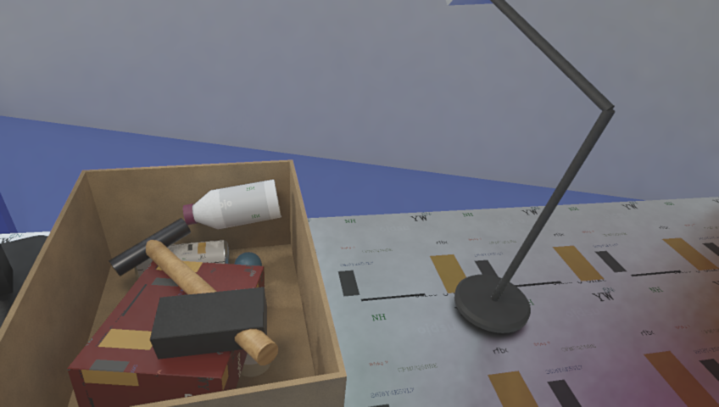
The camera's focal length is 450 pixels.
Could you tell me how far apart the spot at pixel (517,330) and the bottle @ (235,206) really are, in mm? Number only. 454
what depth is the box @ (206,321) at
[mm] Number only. 465
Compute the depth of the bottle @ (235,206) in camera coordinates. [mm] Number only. 642
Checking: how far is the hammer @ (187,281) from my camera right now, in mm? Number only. 544
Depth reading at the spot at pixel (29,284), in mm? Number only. 455
